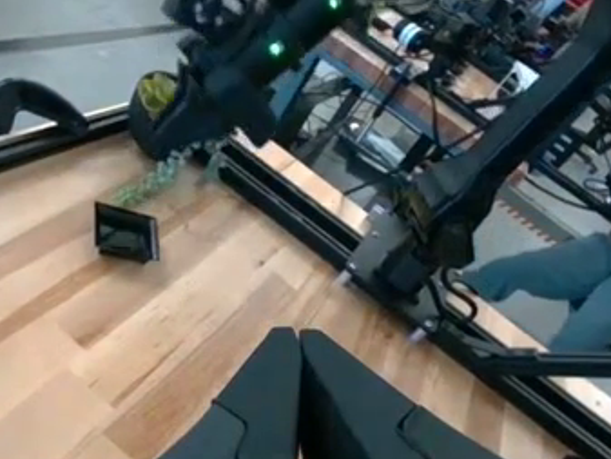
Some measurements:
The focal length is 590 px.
Along the viewing direction, how far away is the spot at pixel (468, 298)?
A. 74 cm
B. 146 cm
A
Along the viewing direction, how far away is the spot at pixel (356, 289)?
A. 48 cm
B. 70 cm
B
Along the viewing direction, how far away is the spot at pixel (254, 456)?
A. 6 cm
B. 3 cm
A
Along the viewing direction, how far away is the spot at pixel (64, 361)?
A. 41 cm
B. 70 cm
A
Along the viewing direction, how far away is the spot at pixel (53, 363)?
A. 40 cm
B. 22 cm
A
Along the viewing direction, how far away is the spot at pixel (305, 155)?
A. 78 cm
B. 186 cm
C. 120 cm
D. 288 cm
D
